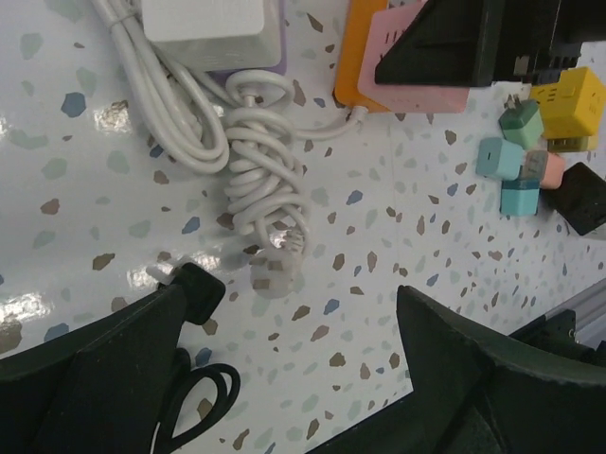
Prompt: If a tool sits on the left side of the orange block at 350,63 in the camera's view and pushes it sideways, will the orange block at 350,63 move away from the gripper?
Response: yes

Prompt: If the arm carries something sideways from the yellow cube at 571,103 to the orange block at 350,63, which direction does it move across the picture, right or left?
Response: left

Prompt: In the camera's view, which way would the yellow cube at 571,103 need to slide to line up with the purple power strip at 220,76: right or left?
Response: left

